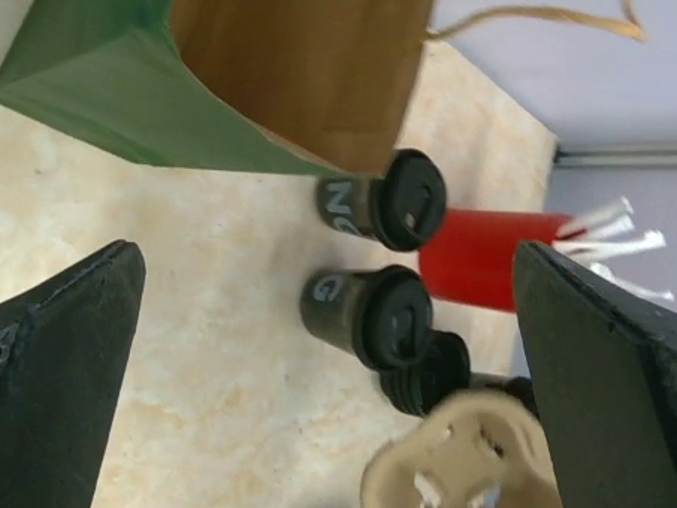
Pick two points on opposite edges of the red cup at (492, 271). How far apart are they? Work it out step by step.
Actual size ≈ 9.9 cm
Edges: (491, 307), (495, 212)
Apparent size = √((495 - 491)² + (307 - 212)²) = 95 px
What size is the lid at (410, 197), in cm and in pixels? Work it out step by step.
Actual size ≈ 8.4 cm
Edges: (410, 150), (410, 250)
Apparent size = 250 - 150 = 100 px
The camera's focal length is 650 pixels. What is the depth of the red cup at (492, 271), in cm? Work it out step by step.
Distance = focal length × actual size / apparent size = 650 × 9.9 / 95 = 67.7 cm
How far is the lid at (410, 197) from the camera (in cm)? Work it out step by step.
Distance = focal length × actual size / apparent size = 650 × 8.4 / 100 = 54.6 cm
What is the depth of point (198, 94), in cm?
24.6
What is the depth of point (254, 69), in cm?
38.5
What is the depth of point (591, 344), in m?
0.105
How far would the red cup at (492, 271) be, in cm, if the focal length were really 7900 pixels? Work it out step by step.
Distance = focal length × actual size / apparent size = 7900 × 9.9 / 95 = 823.3 cm
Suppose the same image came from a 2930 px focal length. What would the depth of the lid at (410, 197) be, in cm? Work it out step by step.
Distance = focal length × actual size / apparent size = 2930 × 8.4 / 100 = 246.1 cm
